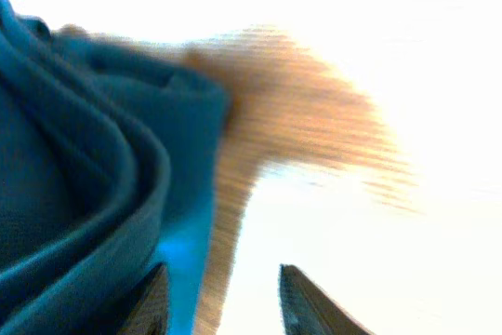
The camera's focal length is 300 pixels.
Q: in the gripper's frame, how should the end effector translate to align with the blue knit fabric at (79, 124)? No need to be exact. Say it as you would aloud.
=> Left five centimetres; up four centimetres.
